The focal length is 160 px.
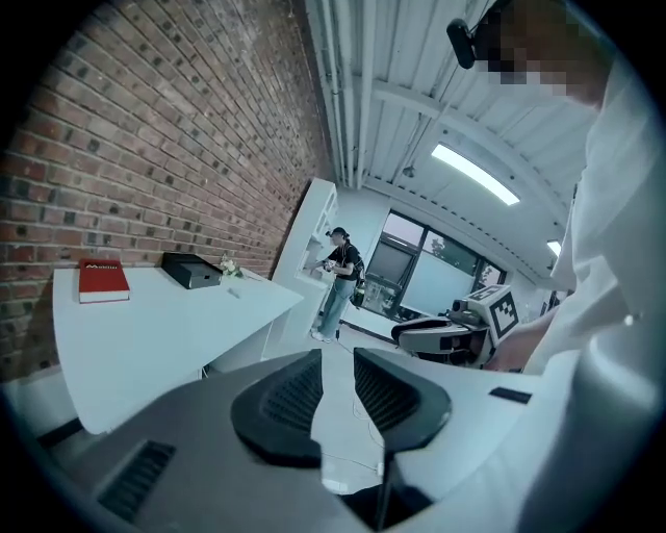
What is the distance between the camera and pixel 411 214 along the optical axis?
3.00m

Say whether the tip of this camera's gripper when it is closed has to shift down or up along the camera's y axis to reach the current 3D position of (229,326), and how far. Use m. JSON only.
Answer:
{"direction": "down", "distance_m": 0.146}

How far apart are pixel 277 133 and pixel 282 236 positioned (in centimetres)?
104.7

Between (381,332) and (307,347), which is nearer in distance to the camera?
(307,347)

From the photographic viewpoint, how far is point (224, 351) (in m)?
0.36

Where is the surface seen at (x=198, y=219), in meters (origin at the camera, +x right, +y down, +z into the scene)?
(-0.731, -0.269, 0.663)

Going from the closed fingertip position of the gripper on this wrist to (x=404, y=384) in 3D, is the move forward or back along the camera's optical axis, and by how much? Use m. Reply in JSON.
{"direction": "back", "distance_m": 0.054}

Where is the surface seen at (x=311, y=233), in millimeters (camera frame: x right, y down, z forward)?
(-253, -391, 1686)

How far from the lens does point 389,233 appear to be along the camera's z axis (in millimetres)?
3116

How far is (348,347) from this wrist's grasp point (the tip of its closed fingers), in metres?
2.34

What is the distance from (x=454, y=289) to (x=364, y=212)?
2.63 meters

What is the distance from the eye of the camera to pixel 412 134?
1465mm

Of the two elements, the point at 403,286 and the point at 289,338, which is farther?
the point at 403,286

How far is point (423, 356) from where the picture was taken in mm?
207

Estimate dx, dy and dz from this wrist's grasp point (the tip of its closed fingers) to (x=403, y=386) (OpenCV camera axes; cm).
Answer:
(2.2, -0.2, -5.4)

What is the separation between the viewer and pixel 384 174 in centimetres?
257.9

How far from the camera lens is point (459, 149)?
1217 mm

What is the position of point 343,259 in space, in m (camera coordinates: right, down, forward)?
(0.119, -0.122, 2.009)

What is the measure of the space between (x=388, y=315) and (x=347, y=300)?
1.57 meters

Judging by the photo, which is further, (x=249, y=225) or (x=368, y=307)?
(x=368, y=307)

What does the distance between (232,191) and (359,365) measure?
111.2 cm

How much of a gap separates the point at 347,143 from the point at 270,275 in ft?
6.18

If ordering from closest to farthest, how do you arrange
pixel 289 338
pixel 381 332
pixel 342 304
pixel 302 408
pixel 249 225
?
pixel 302 408 < pixel 249 225 < pixel 289 338 < pixel 342 304 < pixel 381 332

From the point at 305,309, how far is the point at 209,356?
1.42 m

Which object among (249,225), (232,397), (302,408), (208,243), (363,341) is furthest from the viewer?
(363,341)

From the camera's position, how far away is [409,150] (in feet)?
5.67

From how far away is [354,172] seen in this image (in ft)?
7.61
